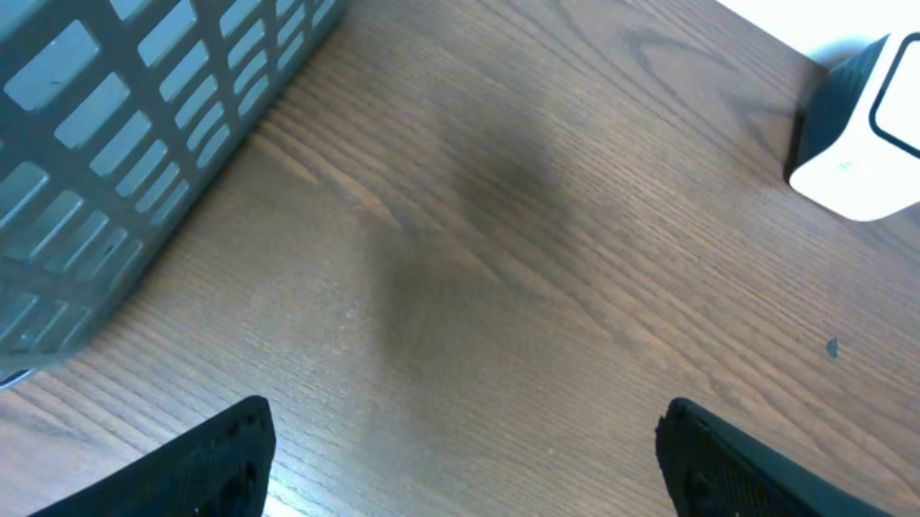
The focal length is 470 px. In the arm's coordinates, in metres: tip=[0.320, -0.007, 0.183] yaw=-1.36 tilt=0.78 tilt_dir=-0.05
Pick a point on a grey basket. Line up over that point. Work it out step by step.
Grey basket: pixel (141, 79)
Where the gripper would land: (377, 407)
Error right in the picture ≈ -0.097 m
Error up in the picture ≈ 0.107 m
Picture right, in the arm's axes = (cos(yaw), sin(yaw)) = (cos(-1.36), sin(-1.36)) = (0.209, -0.978)
Picture up, in the arm's axes = (-sin(yaw), cos(yaw)) = (0.978, 0.209)
Move = error right × picture right + error up × picture up = -0.097 × (0.209, -0.978) + 0.107 × (0.978, 0.209) = (0.084, 0.117) m
New position = tip + move = (0.320, -0.007) + (0.084, 0.117) = (0.404, 0.110) m
Distance to move = √(0.084² + 0.117²) = 0.144 m
Already lined up (within 0.02 m)? 0.144 ≥ 0.02, so no
